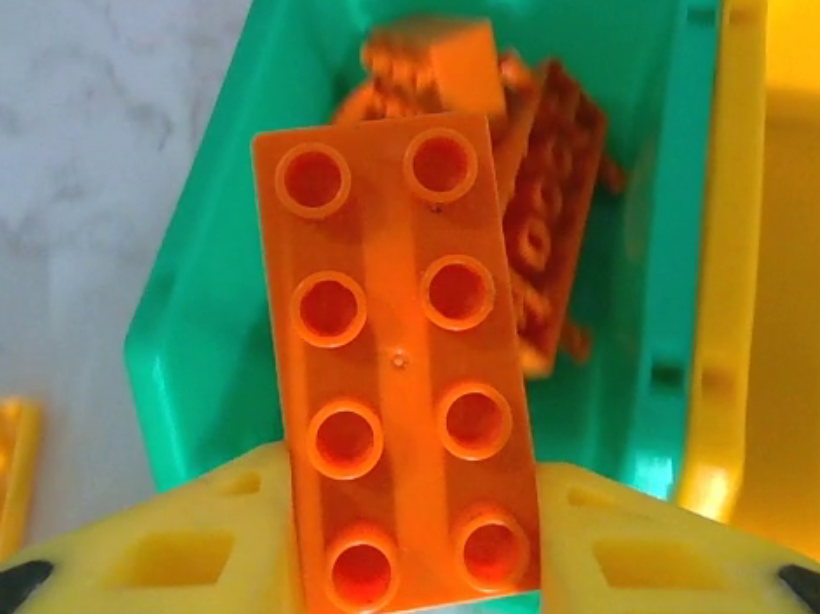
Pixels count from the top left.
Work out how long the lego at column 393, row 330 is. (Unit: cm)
About 5.8 centimetres

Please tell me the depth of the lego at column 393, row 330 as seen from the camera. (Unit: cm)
About 8.3 centimetres

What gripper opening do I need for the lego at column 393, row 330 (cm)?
About 2.9 centimetres

